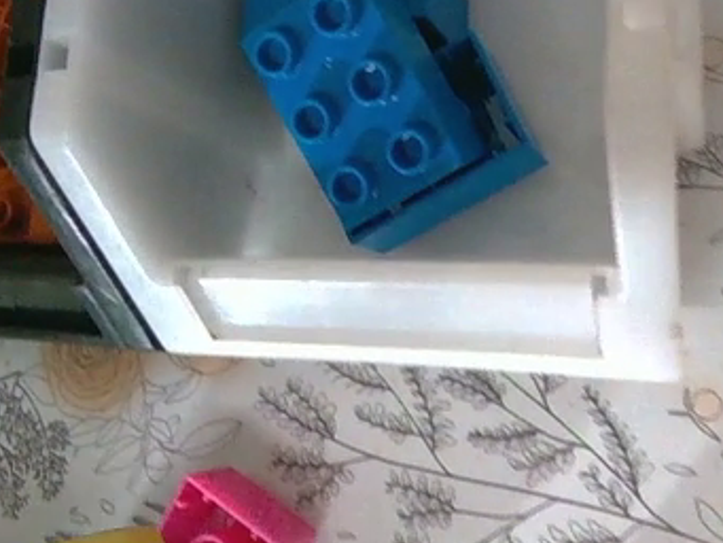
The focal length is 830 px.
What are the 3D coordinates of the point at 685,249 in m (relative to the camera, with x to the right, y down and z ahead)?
(0.076, -0.005, 0.187)

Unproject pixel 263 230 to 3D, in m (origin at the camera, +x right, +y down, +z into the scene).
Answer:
(-0.025, -0.011, 0.221)

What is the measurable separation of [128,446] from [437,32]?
0.146 metres

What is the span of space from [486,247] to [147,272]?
8.0 cm

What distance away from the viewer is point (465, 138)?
0.580ft

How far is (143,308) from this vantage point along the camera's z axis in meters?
0.192

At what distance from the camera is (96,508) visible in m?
0.250

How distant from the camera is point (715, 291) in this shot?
18.3cm

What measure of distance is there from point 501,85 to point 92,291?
10.3cm

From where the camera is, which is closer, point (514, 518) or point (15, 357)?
point (514, 518)

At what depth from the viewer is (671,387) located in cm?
18.5

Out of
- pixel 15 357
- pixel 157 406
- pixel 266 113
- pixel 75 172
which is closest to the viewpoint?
pixel 75 172

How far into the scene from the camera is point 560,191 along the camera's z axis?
0.654 feet

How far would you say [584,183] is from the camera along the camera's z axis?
197mm

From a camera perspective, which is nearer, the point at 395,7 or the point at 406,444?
the point at 395,7

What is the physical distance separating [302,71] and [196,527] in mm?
113

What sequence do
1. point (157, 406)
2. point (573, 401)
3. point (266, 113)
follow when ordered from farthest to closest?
1. point (157, 406)
2. point (266, 113)
3. point (573, 401)

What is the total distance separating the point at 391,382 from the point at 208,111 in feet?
0.265

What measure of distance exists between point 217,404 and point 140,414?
0.085ft

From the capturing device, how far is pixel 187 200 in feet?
0.629

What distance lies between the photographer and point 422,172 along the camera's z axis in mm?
176

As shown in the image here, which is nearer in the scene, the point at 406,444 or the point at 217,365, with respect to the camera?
the point at 406,444

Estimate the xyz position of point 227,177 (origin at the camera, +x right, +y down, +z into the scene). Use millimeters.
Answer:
(-32, -23, 207)
